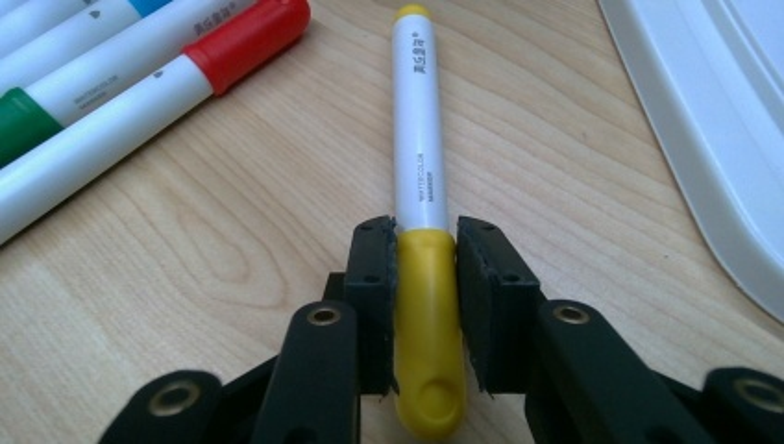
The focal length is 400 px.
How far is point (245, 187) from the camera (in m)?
0.125
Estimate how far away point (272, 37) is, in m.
0.138
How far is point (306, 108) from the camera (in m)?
0.138
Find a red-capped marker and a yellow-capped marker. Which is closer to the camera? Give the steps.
Red-capped marker: pixel (45, 176), depth ≈ 11.3 cm
Yellow-capped marker: pixel (428, 337), depth ≈ 8.1 cm
Compare the depths: 8.1 < 11.3
Closer to the camera: yellow-capped marker
